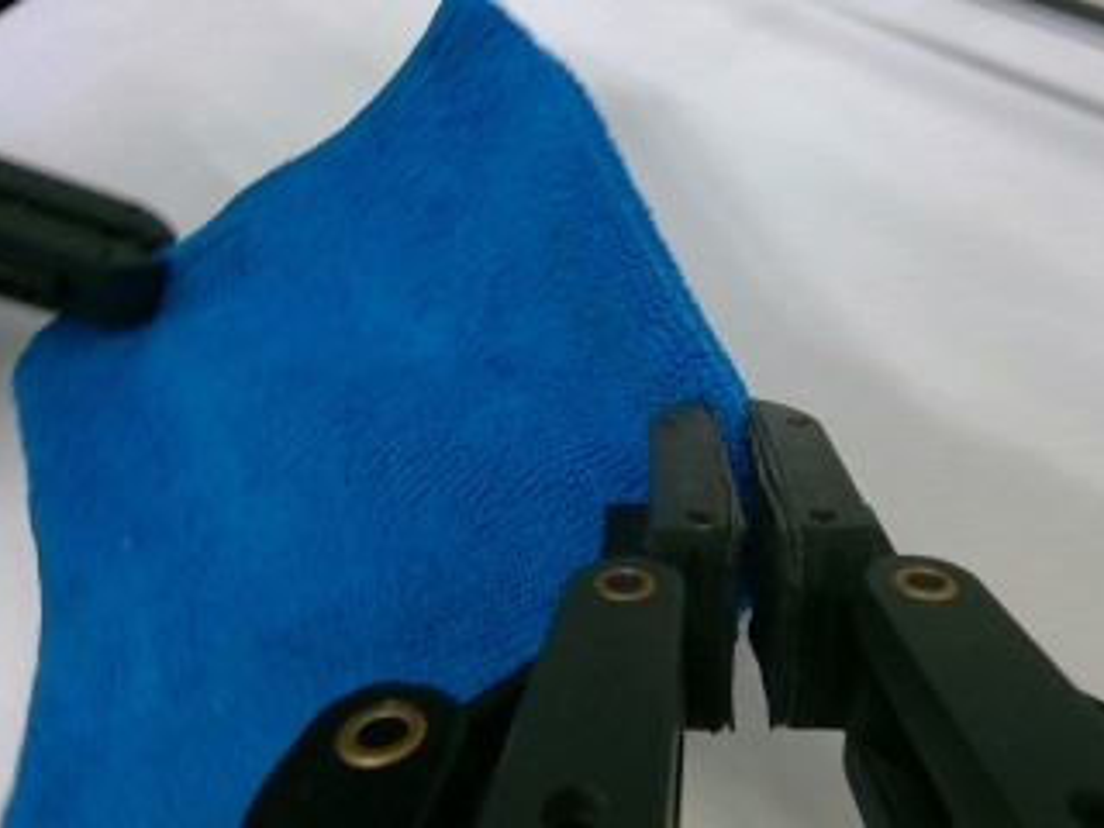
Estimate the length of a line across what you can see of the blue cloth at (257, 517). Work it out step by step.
True span ≈ 17.0 cm
Endpoints: (36, 698), (641, 206)
Span in pixels = √((641 - 36)² + (698 - 206)²) = 780 px
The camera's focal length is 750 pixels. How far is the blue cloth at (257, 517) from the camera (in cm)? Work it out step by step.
Distance from the camera = focal length × true span / span in pixels = 750 × 17.0 / 780 = 16.3 cm
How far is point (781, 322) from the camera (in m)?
0.167
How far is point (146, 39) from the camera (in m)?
0.278
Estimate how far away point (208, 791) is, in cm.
13.0
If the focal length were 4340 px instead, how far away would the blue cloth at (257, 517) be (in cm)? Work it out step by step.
Distance from the camera = focal length × true span / span in pixels = 4340 × 17.0 / 780 = 94.6 cm
